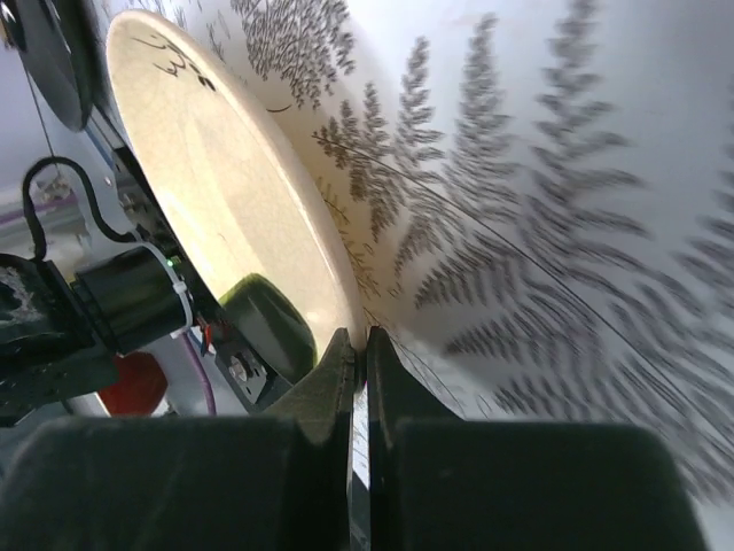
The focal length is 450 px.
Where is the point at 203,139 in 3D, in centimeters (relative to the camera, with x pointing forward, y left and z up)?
(17.1, 6.3, 5.4)

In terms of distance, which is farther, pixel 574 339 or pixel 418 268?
pixel 418 268

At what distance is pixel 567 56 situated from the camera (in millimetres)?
82

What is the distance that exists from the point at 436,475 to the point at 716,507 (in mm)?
105

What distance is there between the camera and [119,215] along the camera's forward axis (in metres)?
0.405

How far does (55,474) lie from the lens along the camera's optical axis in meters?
0.032

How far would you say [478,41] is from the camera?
0.093m

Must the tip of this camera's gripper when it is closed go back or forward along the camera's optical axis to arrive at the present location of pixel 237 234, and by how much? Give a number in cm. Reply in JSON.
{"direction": "forward", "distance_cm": 5.1}

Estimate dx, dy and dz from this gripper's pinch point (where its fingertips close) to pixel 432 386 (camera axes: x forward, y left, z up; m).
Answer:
(0.008, -0.024, -0.018)

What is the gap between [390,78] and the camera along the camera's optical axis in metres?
0.114

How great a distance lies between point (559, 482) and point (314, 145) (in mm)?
134

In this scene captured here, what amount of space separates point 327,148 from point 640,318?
100mm

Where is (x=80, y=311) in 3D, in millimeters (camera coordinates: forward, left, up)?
(265, 170, -18)

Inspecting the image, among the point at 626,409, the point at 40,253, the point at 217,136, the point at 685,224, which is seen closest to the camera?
the point at 685,224

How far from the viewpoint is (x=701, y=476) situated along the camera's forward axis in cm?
9.8

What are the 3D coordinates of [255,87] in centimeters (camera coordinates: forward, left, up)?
(16.0, 4.0, 6.9)

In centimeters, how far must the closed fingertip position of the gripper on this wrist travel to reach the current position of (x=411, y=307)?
1.9

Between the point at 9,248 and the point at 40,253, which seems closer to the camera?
the point at 40,253

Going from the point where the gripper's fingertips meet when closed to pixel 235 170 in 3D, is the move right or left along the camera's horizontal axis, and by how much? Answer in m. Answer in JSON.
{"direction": "left", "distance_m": 0.047}

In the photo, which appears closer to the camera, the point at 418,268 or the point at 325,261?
the point at 325,261

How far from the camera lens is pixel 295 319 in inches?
7.61

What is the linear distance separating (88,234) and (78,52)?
0.413 metres

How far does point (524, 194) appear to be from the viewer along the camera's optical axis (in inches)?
3.95

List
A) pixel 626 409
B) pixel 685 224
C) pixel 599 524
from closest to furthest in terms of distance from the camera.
pixel 599 524, pixel 685 224, pixel 626 409

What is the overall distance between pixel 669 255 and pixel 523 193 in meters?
0.031

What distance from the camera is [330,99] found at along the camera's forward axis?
0.437ft

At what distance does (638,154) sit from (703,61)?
0.016m
